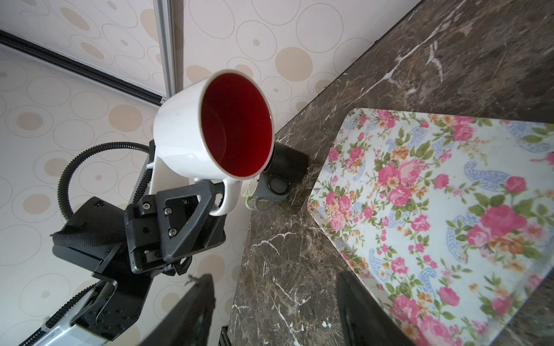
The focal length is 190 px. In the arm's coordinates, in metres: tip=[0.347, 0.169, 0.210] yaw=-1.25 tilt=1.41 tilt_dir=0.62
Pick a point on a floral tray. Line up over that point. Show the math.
Floral tray: pixel (431, 201)
Going straight down, the gripper lands at: (480, 314)
Gap right in the picture ≈ 0.016 m (measured parallel to the ground, though from here the point appears left of the landing spot)
Gap up in the picture ≈ 0.098 m
Picture right, in the arm's axes = (cos(yaw), sin(yaw)) = (cos(-1.25), sin(-1.25)) = (0.315, -0.949)
Picture up, in the arm's axes = (-sin(yaw), cos(yaw)) = (0.949, 0.315)
Move = gap right × picture right + gap up × picture up = 0.016 × (0.315, -0.949) + 0.098 × (0.949, 0.315) = (0.098, 0.016) m
New position = tip + move = (0.347, 0.169) + (0.098, 0.016) = (0.445, 0.185) m
Length of the move = √(0.098² + 0.016²) = 0.099 m
Lined up before moving (within 0.02 m)? 0.099 ≥ 0.02, so no
